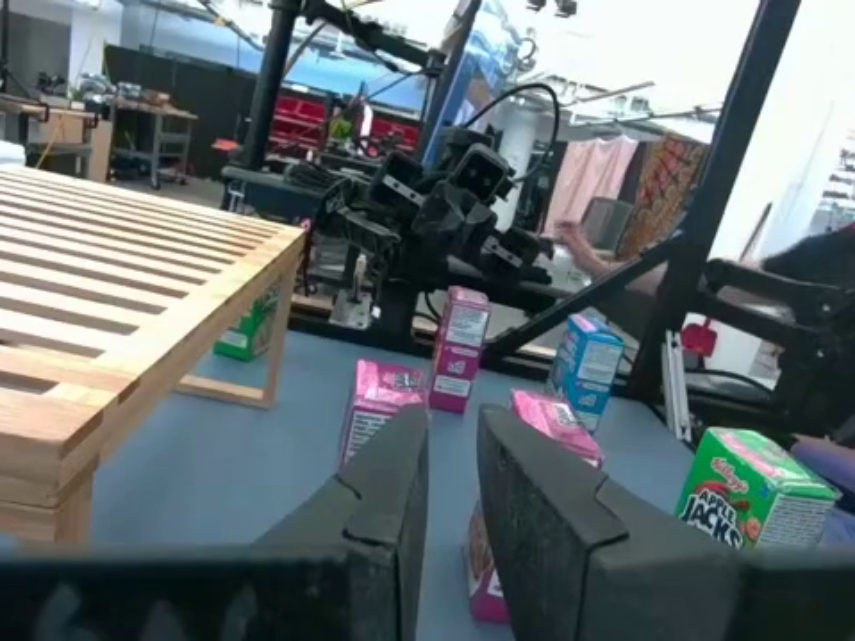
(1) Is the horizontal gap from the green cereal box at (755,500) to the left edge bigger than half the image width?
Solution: yes
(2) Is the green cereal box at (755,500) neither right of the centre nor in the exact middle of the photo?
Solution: no
